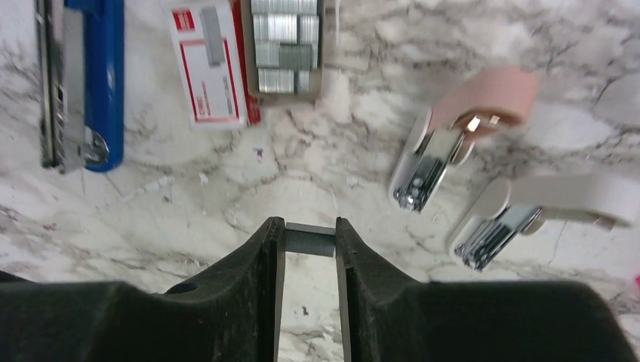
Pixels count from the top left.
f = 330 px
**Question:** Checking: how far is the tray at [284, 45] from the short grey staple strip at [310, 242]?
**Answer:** About 10.2 cm, straight-line.

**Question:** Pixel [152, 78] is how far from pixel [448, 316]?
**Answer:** The distance is about 21.8 cm.

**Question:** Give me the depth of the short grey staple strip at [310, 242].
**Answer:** Approximately 16.3 cm.

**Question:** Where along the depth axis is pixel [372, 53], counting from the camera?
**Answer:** 17.5 cm.

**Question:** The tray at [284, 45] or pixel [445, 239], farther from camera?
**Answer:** The more distant is pixel [445, 239].

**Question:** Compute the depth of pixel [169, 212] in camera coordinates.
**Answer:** Around 24.1 cm.

